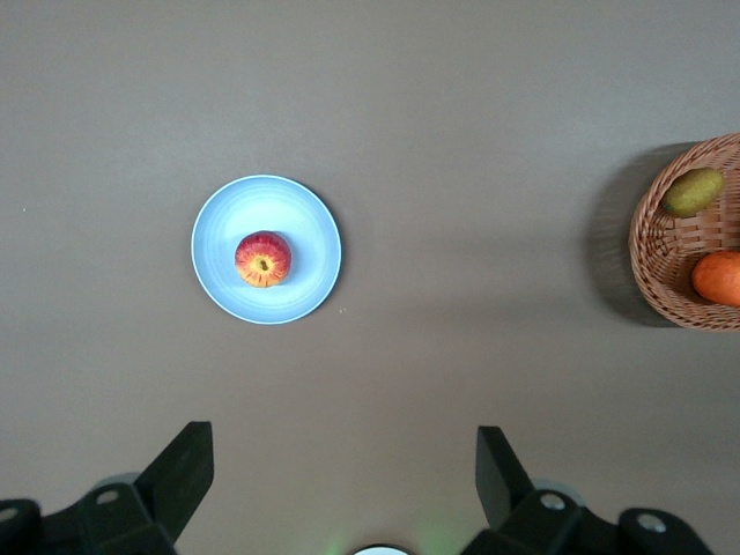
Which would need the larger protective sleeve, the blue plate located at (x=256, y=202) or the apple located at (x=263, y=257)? The blue plate.
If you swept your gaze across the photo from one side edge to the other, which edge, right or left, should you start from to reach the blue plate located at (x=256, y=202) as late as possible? Right.
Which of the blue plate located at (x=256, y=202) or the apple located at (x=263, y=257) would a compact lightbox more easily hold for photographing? The apple.
